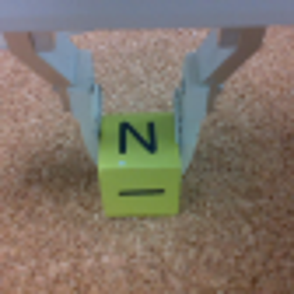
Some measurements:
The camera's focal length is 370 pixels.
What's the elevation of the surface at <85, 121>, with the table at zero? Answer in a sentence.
Its height is 4 centimetres.
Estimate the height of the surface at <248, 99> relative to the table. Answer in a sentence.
Its height is 0 centimetres.
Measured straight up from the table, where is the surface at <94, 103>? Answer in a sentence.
Its height is 5 centimetres.
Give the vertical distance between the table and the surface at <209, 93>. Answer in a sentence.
It's 6 centimetres up.
